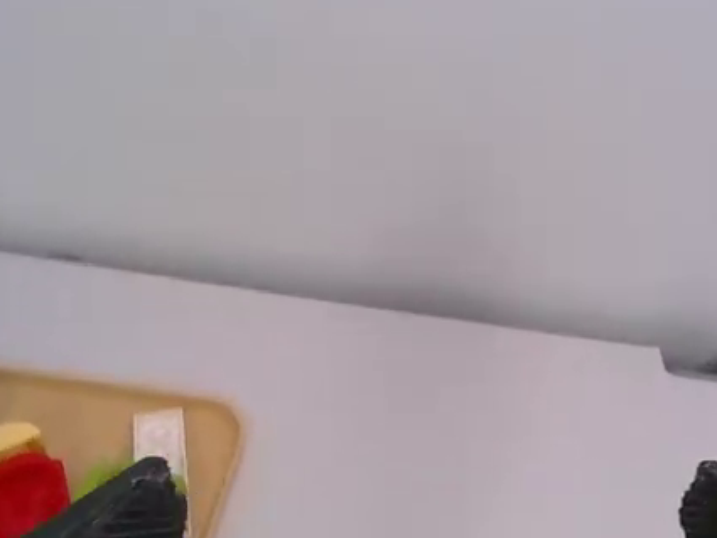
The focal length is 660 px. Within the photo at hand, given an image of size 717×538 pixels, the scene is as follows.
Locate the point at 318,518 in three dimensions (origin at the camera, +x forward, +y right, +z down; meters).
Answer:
(0.432, -0.025, 0.161)

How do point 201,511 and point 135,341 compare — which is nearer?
point 201,511

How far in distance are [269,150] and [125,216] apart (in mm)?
154

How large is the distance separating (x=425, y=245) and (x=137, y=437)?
0.266m

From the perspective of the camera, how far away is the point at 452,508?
44.1 centimetres

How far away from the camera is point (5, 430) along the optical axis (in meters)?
0.436

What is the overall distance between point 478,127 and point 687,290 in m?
0.241

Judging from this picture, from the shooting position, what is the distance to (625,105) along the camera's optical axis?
457 millimetres

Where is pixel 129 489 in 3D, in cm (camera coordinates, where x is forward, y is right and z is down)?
(8.4, -2.8, 2.7)

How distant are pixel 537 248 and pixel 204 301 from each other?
286mm

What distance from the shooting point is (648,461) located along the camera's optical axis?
47.3 cm

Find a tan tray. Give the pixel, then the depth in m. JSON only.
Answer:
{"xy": [220, 429], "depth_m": 0.475}

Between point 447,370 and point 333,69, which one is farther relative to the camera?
point 447,370

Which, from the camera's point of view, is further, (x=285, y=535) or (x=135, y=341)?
(x=135, y=341)

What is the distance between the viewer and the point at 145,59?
1.639 feet

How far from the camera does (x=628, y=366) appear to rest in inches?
21.45

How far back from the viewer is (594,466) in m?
0.469

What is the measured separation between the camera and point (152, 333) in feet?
1.796
